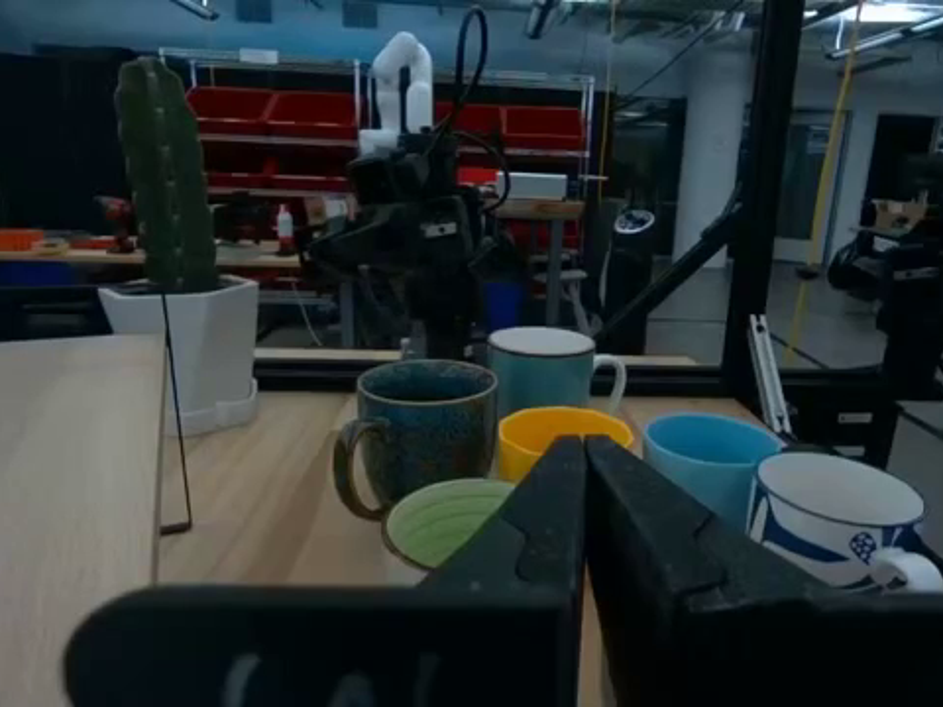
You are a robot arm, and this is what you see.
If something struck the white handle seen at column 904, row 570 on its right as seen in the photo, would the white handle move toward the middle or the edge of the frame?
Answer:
the middle
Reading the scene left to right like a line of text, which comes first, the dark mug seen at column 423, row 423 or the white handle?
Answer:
the dark mug
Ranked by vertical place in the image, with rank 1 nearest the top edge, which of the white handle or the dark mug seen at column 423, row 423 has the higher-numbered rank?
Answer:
the white handle
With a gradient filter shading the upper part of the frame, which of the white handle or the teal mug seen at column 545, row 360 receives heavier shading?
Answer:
the teal mug
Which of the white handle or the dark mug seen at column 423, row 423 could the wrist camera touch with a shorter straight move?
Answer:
the white handle
